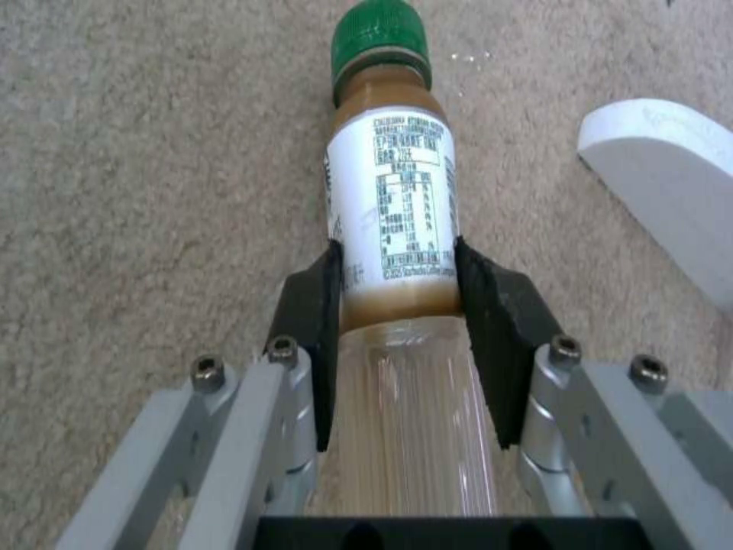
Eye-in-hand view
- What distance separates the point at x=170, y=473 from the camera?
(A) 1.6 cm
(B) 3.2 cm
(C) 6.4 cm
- C
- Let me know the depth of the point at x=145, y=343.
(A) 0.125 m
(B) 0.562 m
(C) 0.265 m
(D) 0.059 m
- A
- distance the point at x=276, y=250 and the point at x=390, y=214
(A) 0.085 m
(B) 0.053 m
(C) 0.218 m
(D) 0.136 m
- B
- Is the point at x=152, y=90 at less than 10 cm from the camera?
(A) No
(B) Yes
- A
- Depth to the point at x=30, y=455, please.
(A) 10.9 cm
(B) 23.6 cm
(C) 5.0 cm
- A
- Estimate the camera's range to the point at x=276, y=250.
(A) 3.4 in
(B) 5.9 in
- B
